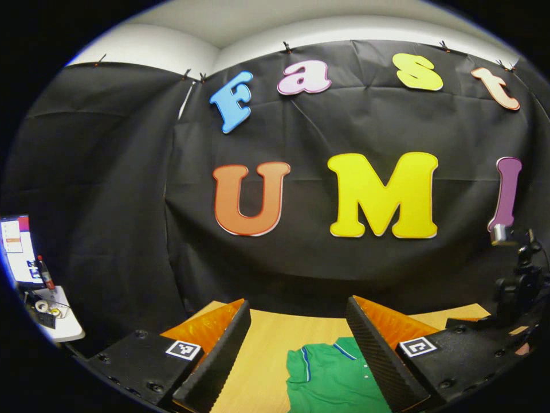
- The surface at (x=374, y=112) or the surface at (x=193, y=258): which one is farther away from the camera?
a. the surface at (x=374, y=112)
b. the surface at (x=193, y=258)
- b. the surface at (x=193, y=258)
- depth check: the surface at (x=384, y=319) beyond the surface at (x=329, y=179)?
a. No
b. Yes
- a. No
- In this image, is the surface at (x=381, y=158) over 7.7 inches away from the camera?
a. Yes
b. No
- a. Yes
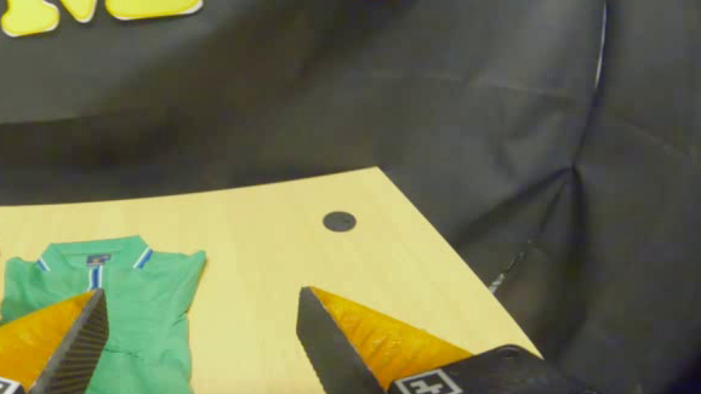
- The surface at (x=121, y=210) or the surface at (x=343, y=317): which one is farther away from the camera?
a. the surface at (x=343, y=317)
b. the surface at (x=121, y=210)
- b. the surface at (x=121, y=210)
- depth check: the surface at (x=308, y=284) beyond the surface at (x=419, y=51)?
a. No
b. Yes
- a. No
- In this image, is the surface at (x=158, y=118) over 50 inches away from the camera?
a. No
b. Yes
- a. No
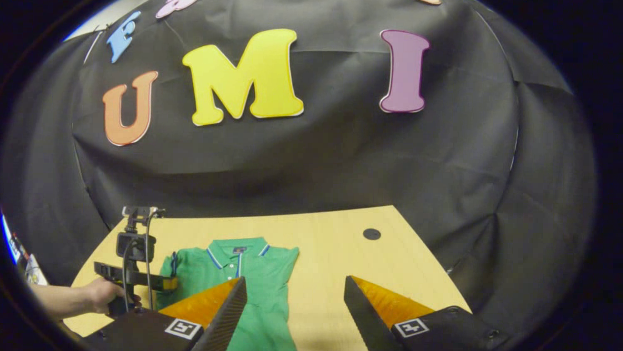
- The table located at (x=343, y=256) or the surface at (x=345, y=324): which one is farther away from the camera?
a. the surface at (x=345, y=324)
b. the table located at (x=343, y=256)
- b. the table located at (x=343, y=256)
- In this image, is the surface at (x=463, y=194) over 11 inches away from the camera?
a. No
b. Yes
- b. Yes
